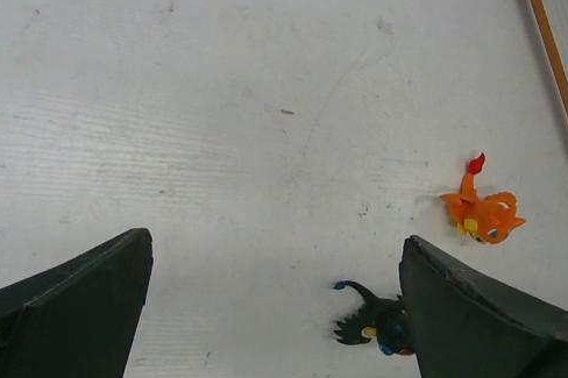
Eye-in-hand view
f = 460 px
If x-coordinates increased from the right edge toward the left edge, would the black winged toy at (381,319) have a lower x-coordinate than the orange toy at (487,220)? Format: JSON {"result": "no"}
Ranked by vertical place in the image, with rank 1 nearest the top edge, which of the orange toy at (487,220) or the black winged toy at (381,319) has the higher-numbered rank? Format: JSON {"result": "the black winged toy"}
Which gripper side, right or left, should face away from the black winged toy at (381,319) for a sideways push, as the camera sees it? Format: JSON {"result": "left"}
